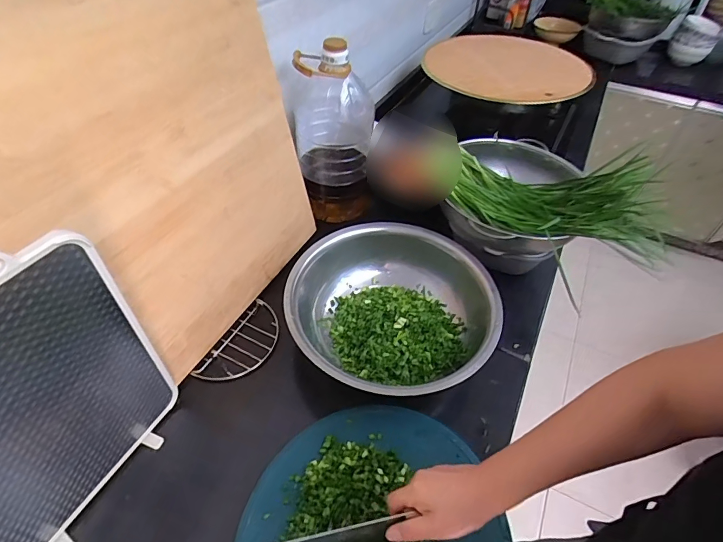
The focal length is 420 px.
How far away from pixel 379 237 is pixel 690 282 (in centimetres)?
177.4

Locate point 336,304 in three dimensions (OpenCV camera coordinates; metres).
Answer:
(-0.046, 0.062, 0.778)

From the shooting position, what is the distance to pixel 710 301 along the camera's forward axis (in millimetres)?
1836

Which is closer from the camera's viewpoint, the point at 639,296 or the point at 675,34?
the point at 675,34

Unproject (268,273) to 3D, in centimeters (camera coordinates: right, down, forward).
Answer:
(-17.6, 0.5, 79.1)

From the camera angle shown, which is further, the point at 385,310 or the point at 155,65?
the point at 385,310

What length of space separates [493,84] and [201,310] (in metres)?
0.863

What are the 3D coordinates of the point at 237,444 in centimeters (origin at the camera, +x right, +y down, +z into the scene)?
(-18.5, 25.9, 62.1)

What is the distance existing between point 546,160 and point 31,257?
86.7 centimetres

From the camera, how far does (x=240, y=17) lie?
1.938 ft

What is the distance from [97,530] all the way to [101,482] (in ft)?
0.186

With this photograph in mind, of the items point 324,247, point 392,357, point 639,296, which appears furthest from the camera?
point 639,296

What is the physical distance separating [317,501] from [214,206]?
44.3 cm

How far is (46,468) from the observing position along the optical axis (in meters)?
0.466

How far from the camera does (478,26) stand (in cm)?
186.3

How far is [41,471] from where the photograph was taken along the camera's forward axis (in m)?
0.462

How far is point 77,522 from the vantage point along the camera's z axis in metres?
0.533

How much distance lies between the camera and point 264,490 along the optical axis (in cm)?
55.9

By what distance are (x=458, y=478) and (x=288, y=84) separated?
755 mm

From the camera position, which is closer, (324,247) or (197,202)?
(197,202)

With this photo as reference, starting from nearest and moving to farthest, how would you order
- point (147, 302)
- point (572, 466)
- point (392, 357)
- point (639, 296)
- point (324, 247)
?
point (572, 466)
point (147, 302)
point (392, 357)
point (324, 247)
point (639, 296)

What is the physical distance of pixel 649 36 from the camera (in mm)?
1551

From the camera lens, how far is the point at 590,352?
161.8cm
